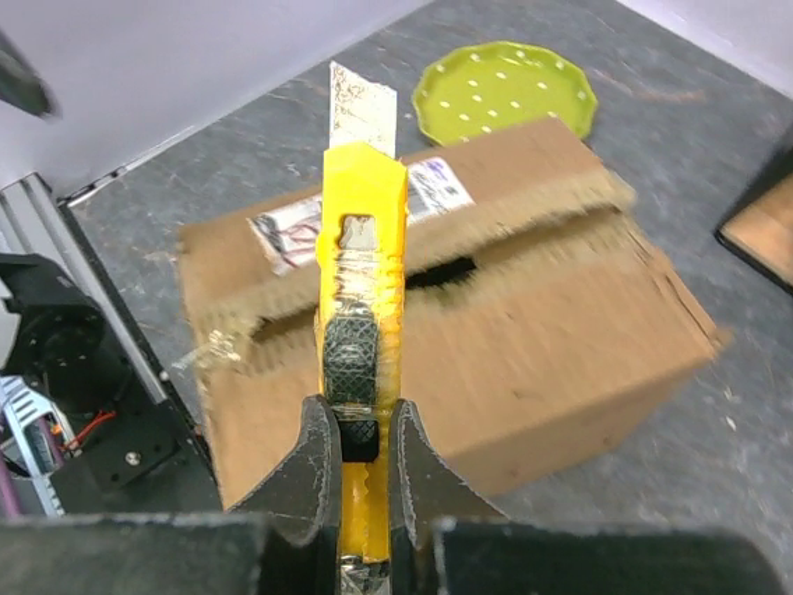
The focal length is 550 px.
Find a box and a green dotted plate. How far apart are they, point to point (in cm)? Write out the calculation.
Box: at (554, 327), depth ~ 28.3 cm
Green dotted plate: at (489, 87), depth ~ 62.6 cm
Offset in the image plane ~ 28.5 cm
Depth offset = 62.6 - 28.3 = 34.3 cm
Distance = sqrt(offset in the image plane**2 + depth offset**2) = sqrt(28.5**2 + 34.3**2) = 44.6 cm
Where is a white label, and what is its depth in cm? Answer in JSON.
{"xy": [288, 229], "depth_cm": 32.2}
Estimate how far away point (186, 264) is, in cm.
32.0
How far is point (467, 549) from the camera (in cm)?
3.4
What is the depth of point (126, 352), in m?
0.513
